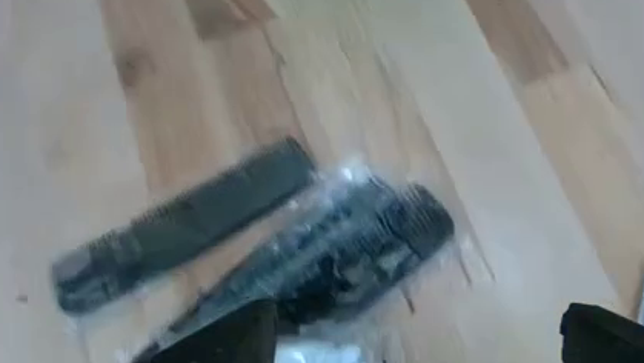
Figure out the length of the comb near (182, 228). Reply in plain English.
12.7cm or so.
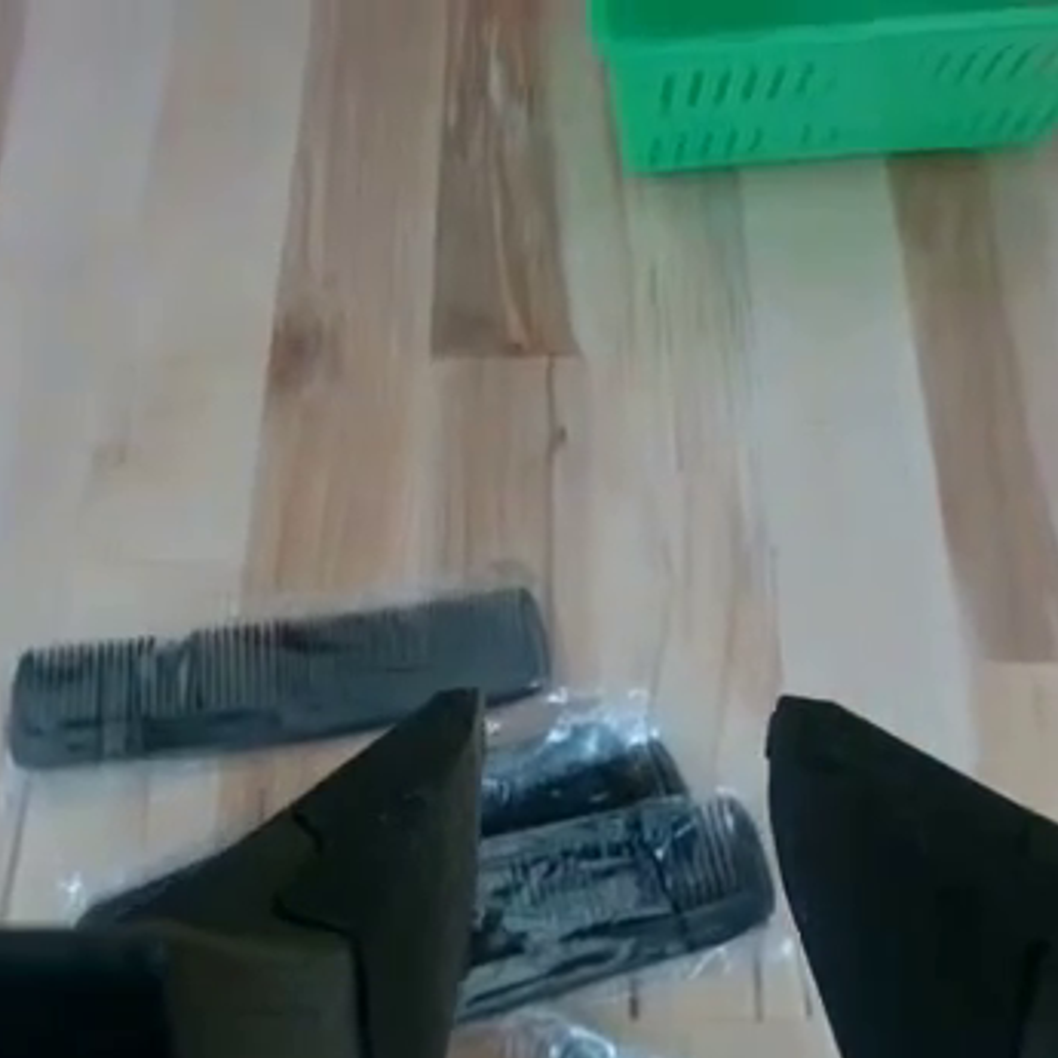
Figure out the length of the dark comb near (262, 685). Reply in plain English.
12.6cm or so.
